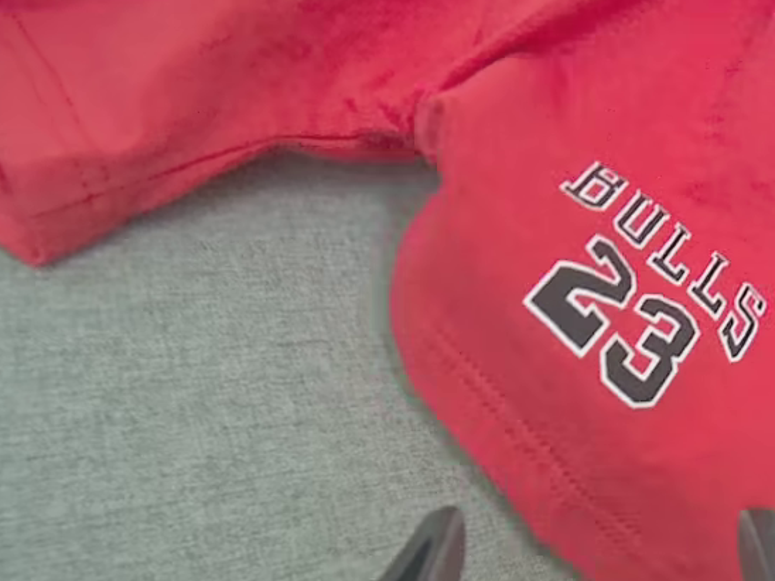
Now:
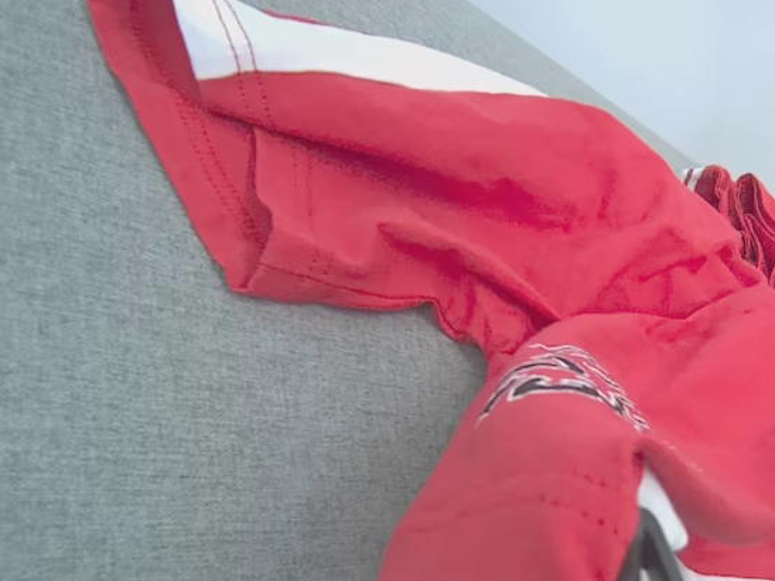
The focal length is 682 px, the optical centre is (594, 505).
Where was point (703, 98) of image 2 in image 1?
out of view
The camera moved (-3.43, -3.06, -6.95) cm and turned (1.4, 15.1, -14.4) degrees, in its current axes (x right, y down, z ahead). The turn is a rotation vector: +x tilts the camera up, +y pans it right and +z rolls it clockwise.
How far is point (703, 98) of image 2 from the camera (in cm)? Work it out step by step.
Same point in image 1: out of view, so can't triangulate
Depth ≈ 71.7 cm
